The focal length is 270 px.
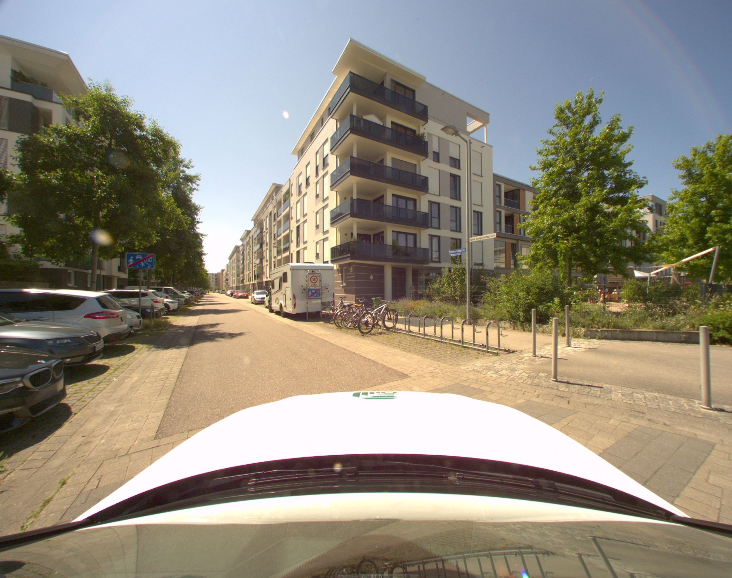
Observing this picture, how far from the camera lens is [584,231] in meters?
10.3

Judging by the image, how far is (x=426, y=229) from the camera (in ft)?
73.7

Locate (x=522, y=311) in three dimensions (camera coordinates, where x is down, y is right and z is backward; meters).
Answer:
(0.77, 4.92, -8.89)

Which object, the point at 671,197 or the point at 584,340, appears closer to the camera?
the point at 584,340

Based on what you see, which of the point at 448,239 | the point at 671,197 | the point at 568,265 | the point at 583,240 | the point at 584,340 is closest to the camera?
the point at 584,340

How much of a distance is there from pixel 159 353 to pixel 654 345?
11.8 meters

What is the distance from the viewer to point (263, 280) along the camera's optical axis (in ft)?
168

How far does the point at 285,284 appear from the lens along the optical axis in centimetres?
1435

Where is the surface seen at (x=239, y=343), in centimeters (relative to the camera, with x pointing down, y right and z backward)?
(159, -377, -784)

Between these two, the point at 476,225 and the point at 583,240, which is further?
the point at 476,225

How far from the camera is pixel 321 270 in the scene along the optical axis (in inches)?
551

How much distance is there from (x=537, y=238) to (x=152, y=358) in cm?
1481

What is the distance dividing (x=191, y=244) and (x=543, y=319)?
2398 cm

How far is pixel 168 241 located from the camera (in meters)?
20.4

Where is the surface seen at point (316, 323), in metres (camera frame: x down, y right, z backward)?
(1.51, -2.35, -11.78)

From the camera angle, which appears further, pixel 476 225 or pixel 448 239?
pixel 476 225

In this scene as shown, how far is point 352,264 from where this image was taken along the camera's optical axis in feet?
63.8

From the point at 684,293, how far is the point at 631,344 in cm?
664

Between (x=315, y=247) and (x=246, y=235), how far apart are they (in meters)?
60.6

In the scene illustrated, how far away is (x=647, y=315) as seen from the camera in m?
7.79

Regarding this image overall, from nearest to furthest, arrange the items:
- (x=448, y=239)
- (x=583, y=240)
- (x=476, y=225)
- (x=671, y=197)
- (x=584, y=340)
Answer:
1. (x=584, y=340)
2. (x=583, y=240)
3. (x=671, y=197)
4. (x=448, y=239)
5. (x=476, y=225)

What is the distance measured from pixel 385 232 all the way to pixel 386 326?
12.7 meters

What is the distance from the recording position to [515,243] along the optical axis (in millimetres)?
31122
